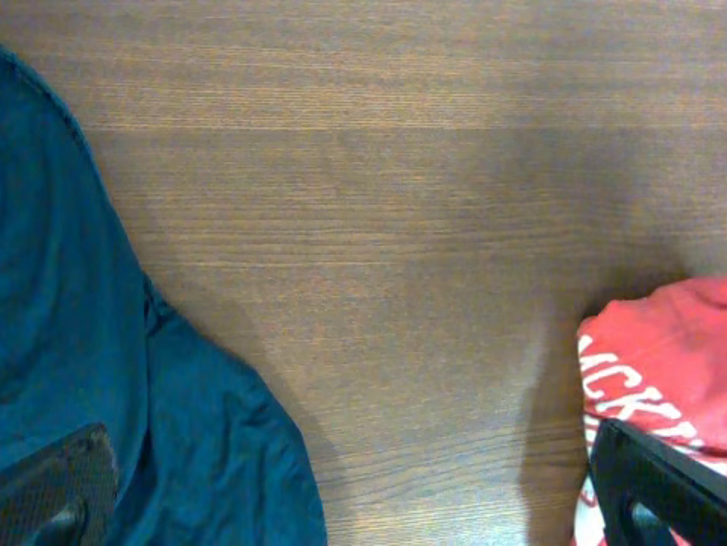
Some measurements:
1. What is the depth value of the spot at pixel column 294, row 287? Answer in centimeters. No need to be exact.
Close to 36 centimeters.
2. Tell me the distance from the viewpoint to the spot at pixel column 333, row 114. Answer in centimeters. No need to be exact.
Its depth is about 38 centimeters.
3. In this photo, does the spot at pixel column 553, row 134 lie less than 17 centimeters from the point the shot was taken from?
no
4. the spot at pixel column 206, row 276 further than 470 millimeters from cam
no
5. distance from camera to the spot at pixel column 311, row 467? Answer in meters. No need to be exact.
The camera is 0.33 meters from the spot at pixel column 311, row 467.
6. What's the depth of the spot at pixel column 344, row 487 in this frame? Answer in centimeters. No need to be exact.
It's about 34 centimeters away.
